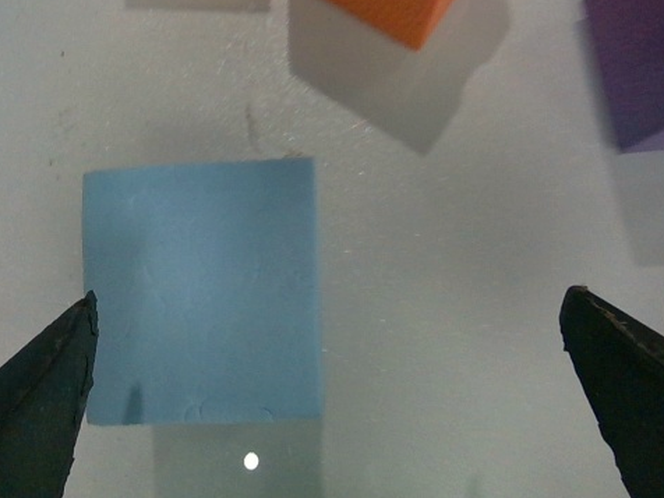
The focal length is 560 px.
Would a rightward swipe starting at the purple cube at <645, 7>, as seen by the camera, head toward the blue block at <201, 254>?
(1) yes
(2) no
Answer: 2
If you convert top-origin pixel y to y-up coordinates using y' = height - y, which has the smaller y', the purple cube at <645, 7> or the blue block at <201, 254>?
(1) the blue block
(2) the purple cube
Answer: 1
